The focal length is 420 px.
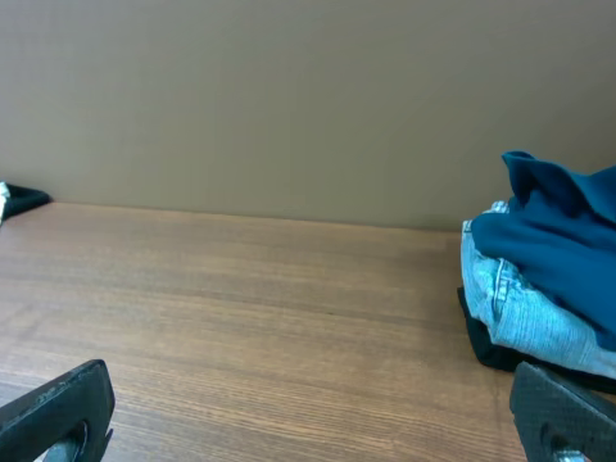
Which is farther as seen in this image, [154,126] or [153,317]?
[154,126]

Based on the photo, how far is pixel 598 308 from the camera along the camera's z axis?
293 mm

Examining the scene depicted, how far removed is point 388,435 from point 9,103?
0.754 metres

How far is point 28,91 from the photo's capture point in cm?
66.4

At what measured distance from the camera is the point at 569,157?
1.699 feet

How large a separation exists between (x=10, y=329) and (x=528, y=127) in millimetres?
627

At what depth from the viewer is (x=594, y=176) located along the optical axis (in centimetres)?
39.8

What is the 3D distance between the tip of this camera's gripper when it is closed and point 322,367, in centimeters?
28.4

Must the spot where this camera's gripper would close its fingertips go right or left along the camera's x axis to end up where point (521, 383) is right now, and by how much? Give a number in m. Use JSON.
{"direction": "right", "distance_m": 0.045}

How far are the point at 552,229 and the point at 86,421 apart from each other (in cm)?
38.2

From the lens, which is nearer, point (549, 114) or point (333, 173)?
point (549, 114)

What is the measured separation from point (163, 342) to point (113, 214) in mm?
367

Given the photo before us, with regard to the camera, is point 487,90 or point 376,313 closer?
point 376,313

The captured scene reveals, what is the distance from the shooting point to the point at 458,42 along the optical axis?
0.485 m

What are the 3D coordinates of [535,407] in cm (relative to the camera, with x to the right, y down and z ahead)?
(4.7, 3.7, 8.5)

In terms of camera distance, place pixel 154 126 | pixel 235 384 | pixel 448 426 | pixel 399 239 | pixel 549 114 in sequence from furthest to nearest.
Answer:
pixel 154 126
pixel 399 239
pixel 549 114
pixel 235 384
pixel 448 426

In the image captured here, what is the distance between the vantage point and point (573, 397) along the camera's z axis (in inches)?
2.89

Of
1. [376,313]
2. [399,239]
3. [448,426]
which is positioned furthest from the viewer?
[399,239]

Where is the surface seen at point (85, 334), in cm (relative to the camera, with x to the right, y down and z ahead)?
(-22.0, 10.2, 41.6)

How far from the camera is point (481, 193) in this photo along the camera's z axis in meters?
0.569

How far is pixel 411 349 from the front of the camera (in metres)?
0.382

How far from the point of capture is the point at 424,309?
1.435ft

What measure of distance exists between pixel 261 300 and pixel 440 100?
334 millimetres

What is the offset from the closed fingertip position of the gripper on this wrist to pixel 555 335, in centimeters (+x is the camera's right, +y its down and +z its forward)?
(18.2, 4.4, 20.9)

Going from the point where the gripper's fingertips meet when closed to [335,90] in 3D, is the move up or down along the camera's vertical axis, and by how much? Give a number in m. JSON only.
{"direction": "up", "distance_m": 0.220}

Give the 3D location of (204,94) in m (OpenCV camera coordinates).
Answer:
(-0.146, -0.195, 0.595)

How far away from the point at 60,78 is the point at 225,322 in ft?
1.593
